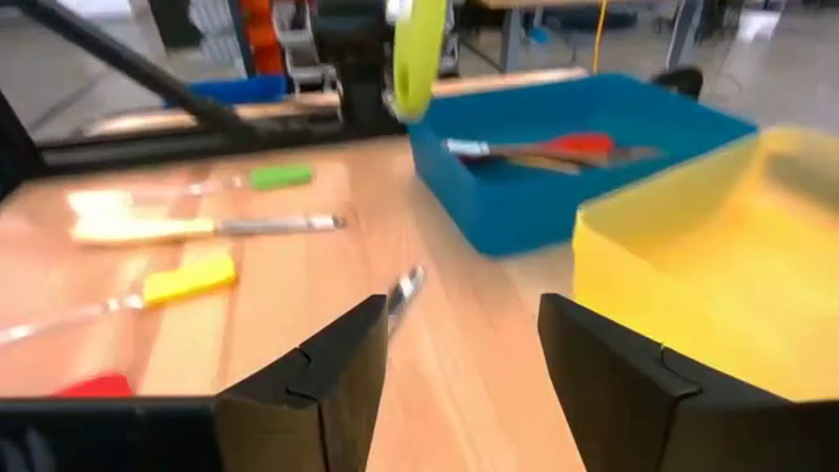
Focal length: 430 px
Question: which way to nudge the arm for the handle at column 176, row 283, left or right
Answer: My answer: left.

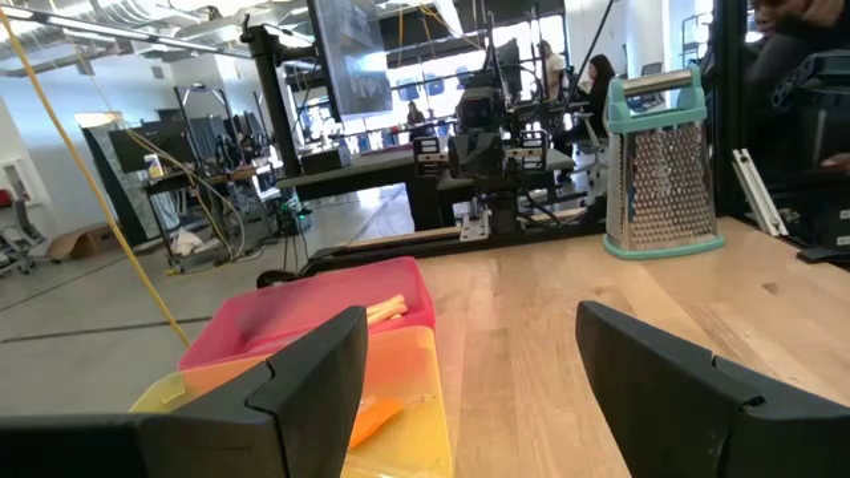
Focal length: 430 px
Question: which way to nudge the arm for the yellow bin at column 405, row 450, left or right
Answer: My answer: left.

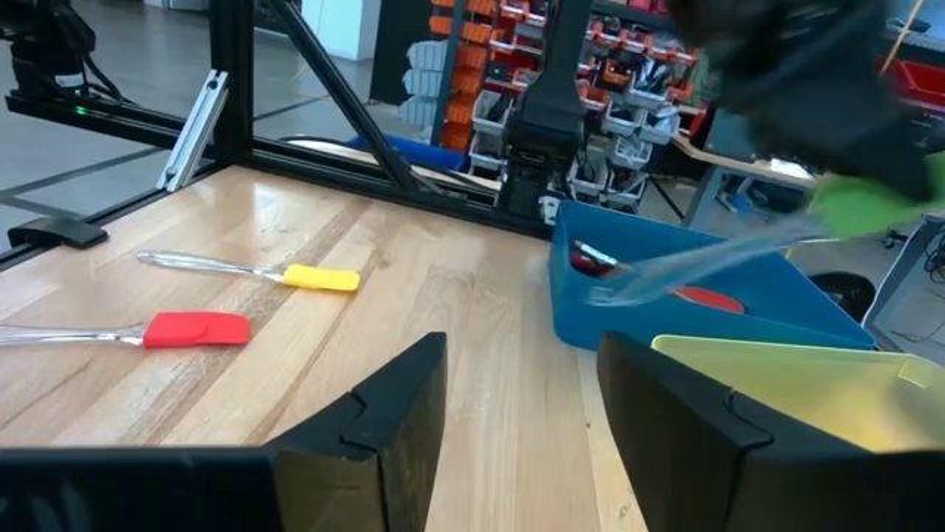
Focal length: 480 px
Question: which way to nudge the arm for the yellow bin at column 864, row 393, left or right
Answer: My answer: right.

